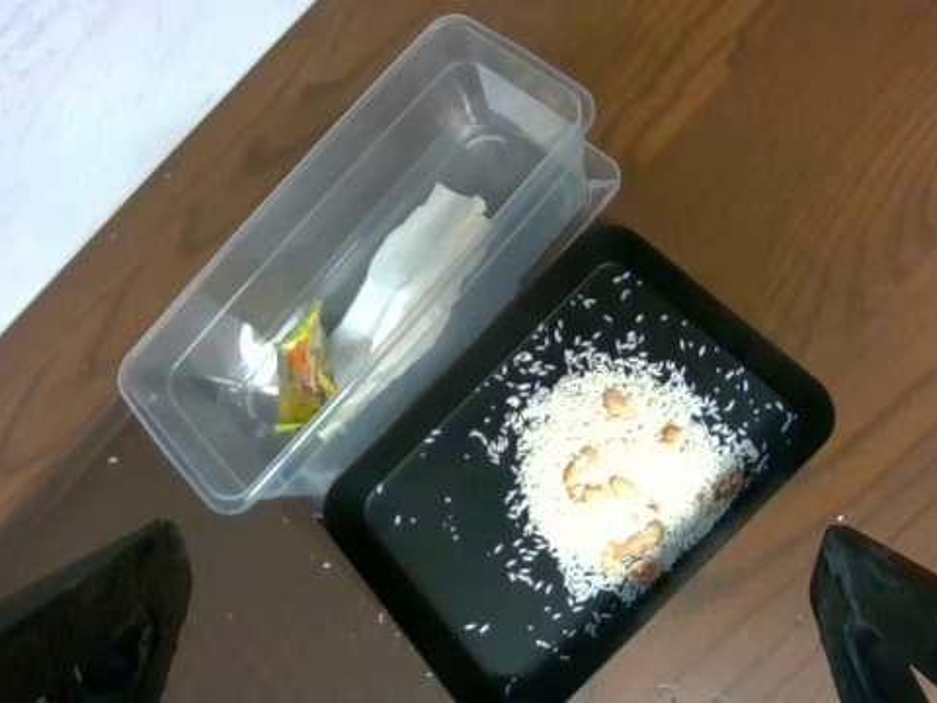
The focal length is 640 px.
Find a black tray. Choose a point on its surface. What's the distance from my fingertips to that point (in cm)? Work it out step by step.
Where the fingertips would meet: at (490, 580), depth ~ 9.5 cm
Black tray: at (426, 479), depth ~ 42.8 cm
Forward = object depth - fingertip depth = 42.8 - 9.5 = 33.3 cm
Right of the fingertips ~ -4.4 cm
Down from the fingertips ~ 5.4 cm
Total distance = sqrt(forward**2 + right**2 + down**2) = sqrt(33.3**2 + (-4.4)**2 + 5.4**2) = 34.0 cm
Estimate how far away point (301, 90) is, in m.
0.551
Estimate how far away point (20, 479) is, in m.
0.514
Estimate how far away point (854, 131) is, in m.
0.422
